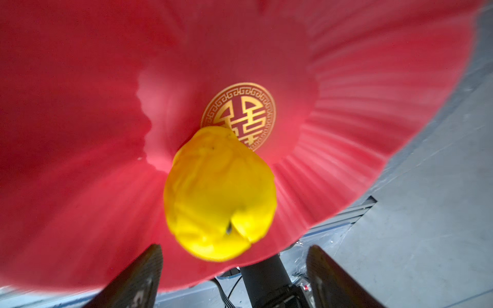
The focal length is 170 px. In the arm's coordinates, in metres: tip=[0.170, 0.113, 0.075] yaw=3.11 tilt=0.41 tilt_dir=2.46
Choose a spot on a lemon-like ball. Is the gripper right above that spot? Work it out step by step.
Lemon-like ball: pixel (218, 192)
Going straight down, the gripper lands at: (207, 166)
Gap right in the image ≈ -0.002 m
Gap up in the image ≈ 0.035 m, ignoring height (the point only appears below the landing spot because of the viewpoint)
Image right, in the arm's axes = (cos(yaw), sin(yaw)) = (cos(3.11), sin(3.11)) = (-1.000, 0.032)
Image up, in the arm's axes = (-sin(yaw), cos(yaw)) = (-0.032, -1.000)
Move = gap right * image right + gap up * image up = -0.002 * (-1.000, 0.032) + 0.035 * (-0.032, -1.000) = (0.001, -0.035) m
Goal = tip + move = (0.170, 0.113) + (0.001, -0.035) = (0.171, 0.078) m
Distance to move = sqrt(0.001^2 + (-0.035)^2) = 0.035 m
Lined up (within 0.02 m)? 0.035 >= 0.02, so no
